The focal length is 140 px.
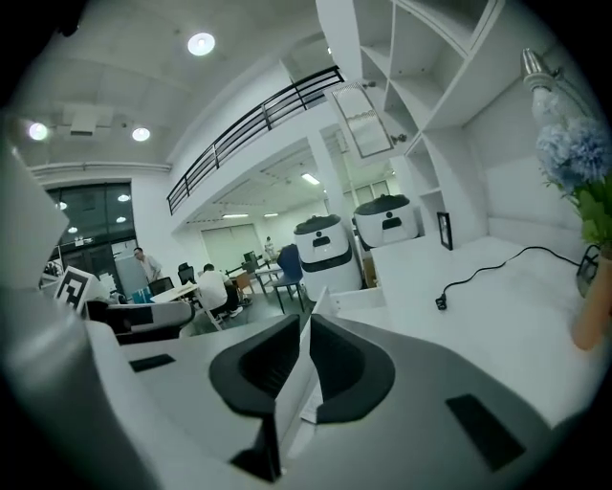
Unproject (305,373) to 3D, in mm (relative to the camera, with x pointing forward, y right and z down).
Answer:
(281, 0, 321)

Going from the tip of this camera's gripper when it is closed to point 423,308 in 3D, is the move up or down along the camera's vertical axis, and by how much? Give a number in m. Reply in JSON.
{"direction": "down", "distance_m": 0.096}

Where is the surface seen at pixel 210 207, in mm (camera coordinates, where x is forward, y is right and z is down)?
(3886, -2877, -1065)

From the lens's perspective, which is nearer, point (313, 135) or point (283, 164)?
point (313, 135)

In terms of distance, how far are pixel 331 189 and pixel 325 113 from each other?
1.15m

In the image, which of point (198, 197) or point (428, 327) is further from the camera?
point (198, 197)

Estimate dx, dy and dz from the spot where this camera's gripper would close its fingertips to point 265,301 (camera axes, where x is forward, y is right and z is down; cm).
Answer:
(228.9, -69.9, 100.0)

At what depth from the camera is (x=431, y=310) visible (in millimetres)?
236

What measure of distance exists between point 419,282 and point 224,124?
4.17 metres

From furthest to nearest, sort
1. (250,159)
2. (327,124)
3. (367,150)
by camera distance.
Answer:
(250,159) → (327,124) → (367,150)

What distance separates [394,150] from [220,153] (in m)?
3.45

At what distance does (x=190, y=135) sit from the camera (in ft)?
9.59

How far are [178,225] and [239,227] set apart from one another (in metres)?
2.52

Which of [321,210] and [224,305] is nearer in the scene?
[224,305]

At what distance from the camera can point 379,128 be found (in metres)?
0.67

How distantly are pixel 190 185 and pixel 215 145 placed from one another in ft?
4.67

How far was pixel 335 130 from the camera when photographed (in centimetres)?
183.9

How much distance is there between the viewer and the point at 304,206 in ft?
18.62

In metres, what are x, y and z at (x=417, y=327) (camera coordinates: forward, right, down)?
(0.217, 0.219, 0.167)

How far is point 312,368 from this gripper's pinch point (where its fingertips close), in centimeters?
35.1

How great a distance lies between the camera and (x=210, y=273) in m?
2.01

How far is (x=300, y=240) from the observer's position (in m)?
1.39

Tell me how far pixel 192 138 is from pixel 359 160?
15.754 ft

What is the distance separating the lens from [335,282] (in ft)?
4.39

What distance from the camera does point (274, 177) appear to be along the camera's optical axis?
11.525 feet

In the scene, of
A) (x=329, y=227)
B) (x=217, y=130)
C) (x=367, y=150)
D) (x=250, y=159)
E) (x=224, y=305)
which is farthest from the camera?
(x=217, y=130)

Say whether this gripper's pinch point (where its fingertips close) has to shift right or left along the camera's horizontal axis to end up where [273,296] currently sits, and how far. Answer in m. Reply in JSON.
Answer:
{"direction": "left", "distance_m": 0.578}
